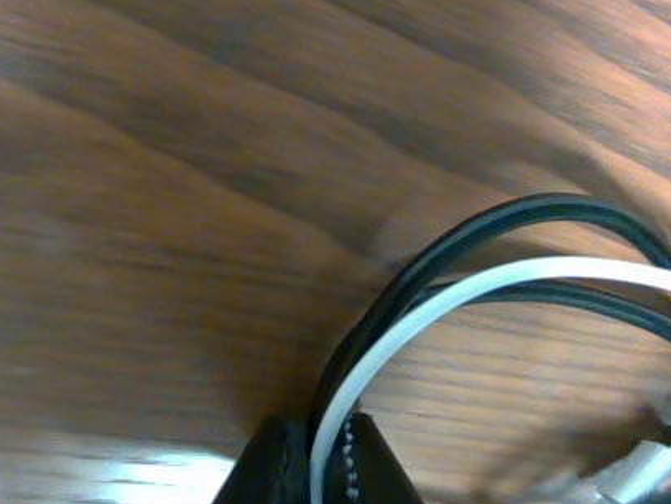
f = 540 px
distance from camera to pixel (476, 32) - 0.087 metres
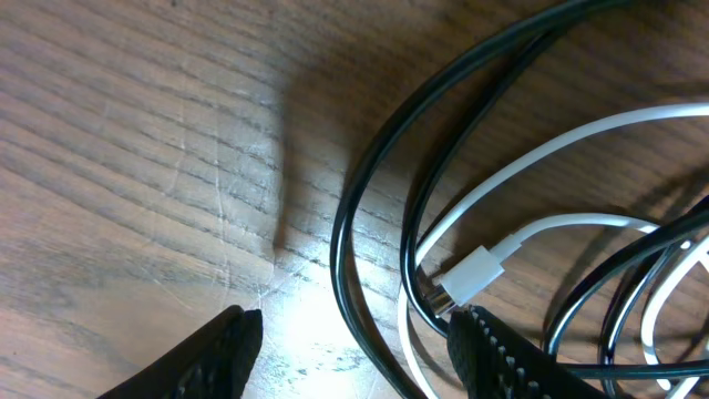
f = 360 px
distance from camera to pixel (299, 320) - 0.120 metres
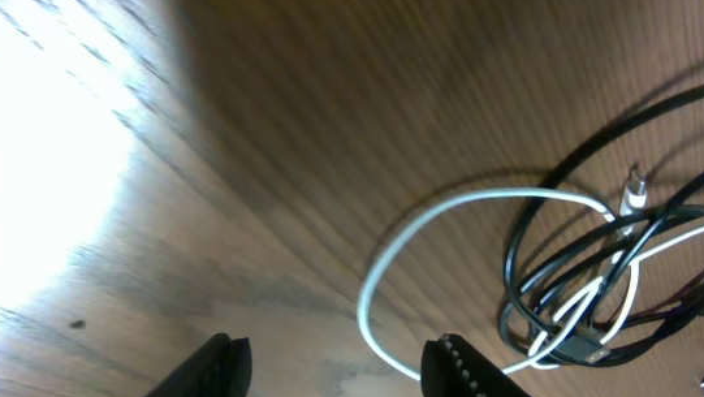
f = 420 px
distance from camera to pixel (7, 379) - 0.141 metres
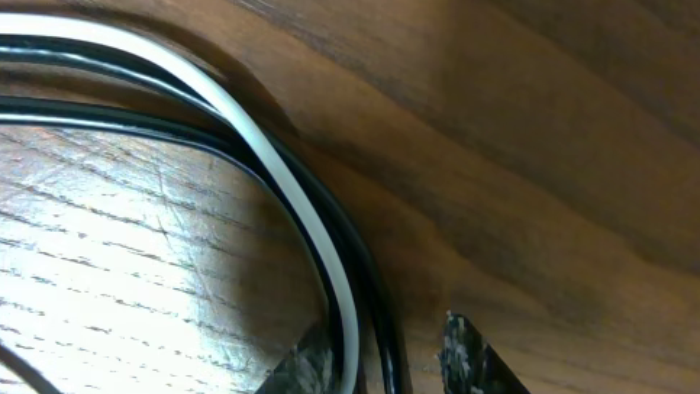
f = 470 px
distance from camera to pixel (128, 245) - 0.089 metres
